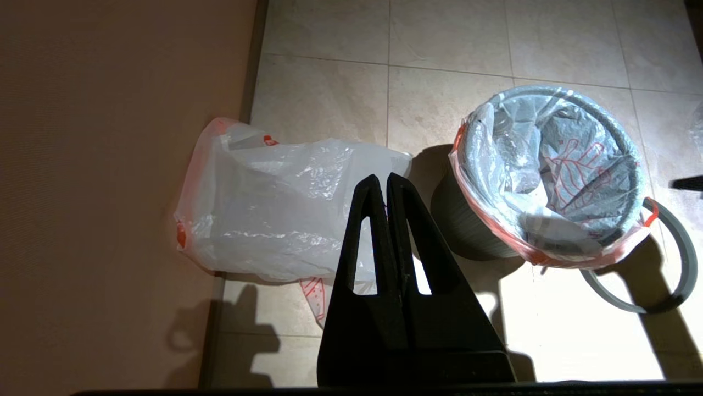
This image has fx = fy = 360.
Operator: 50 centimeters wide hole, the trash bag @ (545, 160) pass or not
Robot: yes
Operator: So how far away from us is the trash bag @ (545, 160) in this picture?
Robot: 60.5 centimeters
